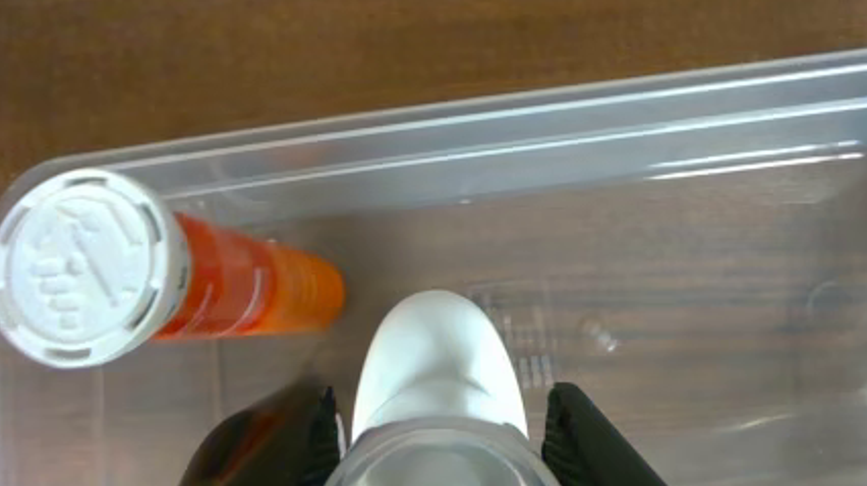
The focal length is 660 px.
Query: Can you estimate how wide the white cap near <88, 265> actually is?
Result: around 3.4 cm
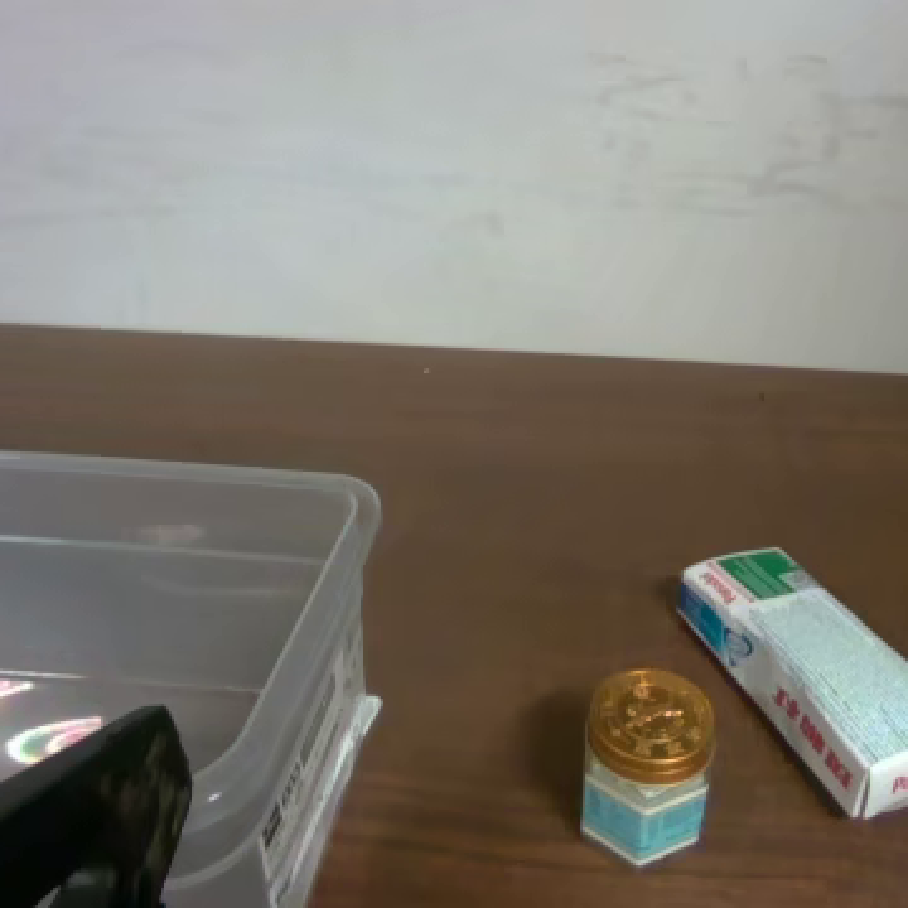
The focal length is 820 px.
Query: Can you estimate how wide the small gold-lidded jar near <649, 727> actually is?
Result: around 3.7 cm
